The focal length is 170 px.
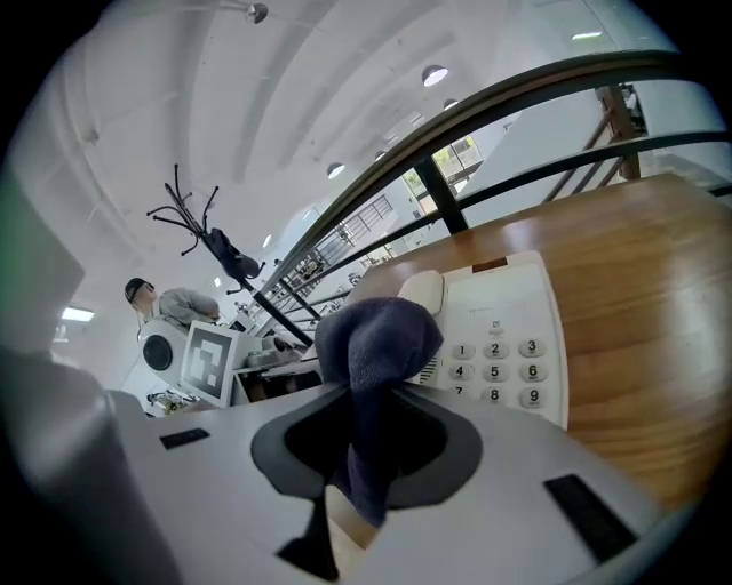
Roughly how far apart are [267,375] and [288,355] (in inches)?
2.39

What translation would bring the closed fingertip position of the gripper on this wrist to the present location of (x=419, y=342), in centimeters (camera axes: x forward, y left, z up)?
(0.1, -4.0, 2.5)

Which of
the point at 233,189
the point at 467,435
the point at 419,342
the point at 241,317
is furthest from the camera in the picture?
the point at 233,189

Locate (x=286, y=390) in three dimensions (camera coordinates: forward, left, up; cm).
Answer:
(12.7, 6.8, -7.7)

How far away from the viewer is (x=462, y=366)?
0.130m

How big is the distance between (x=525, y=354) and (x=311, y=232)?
0.871 metres

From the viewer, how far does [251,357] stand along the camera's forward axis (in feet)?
0.448

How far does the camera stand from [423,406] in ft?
0.227

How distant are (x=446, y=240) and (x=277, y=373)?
484 millimetres

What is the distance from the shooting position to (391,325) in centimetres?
10.5

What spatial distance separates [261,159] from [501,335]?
580.7cm

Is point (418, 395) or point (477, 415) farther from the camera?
point (418, 395)

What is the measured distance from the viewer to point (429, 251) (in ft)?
1.503

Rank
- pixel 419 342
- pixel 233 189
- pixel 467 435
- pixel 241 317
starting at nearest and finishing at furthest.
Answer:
pixel 467 435
pixel 419 342
pixel 241 317
pixel 233 189

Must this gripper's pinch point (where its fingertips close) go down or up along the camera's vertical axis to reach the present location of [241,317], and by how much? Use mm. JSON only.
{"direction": "down", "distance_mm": 210}

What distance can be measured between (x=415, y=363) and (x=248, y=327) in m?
2.590

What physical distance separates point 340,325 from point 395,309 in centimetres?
3.8

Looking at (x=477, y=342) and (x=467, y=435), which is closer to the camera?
(x=467, y=435)

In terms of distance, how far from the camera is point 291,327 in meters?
0.873

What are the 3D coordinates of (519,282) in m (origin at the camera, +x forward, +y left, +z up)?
(0.133, -0.144, 0.015)

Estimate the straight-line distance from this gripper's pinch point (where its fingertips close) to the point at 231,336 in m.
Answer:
0.108

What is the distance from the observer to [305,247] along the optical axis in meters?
0.910

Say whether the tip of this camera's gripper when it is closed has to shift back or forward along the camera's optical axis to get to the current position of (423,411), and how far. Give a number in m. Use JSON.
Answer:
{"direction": "back", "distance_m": 0.041}

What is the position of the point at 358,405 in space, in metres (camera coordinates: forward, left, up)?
(0.089, 0.005, -0.061)

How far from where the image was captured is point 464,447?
1.65 inches

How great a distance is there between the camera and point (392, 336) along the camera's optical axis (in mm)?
102
